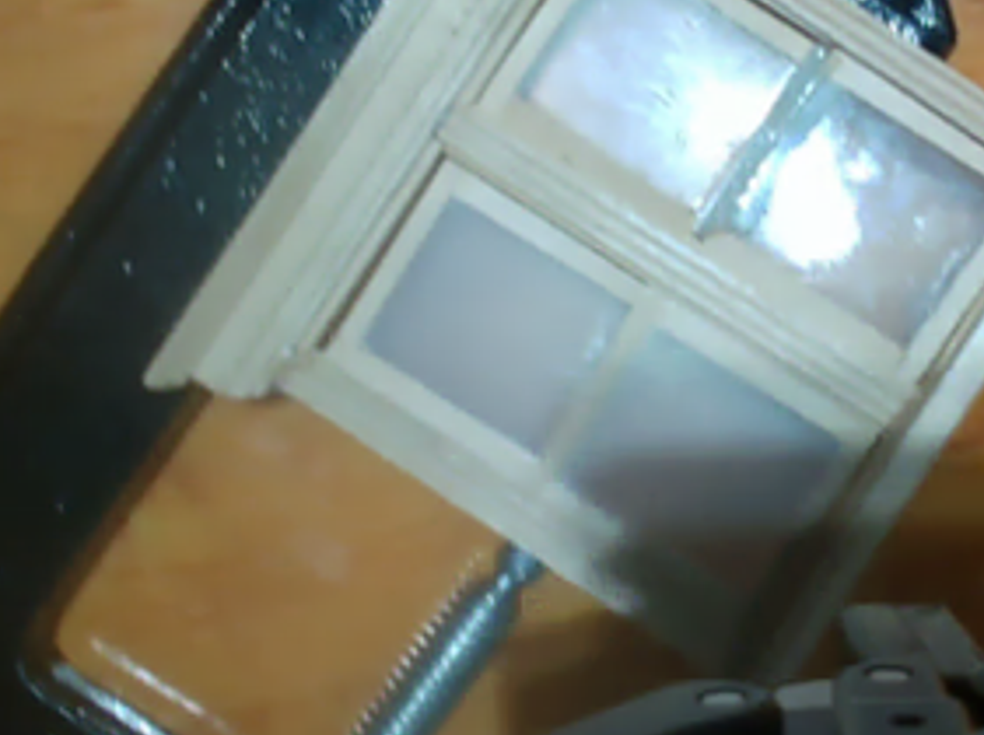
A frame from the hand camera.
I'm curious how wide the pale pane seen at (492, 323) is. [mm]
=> Around 45 mm across.
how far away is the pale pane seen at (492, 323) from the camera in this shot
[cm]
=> It's roughly 34.5 cm from the lens.
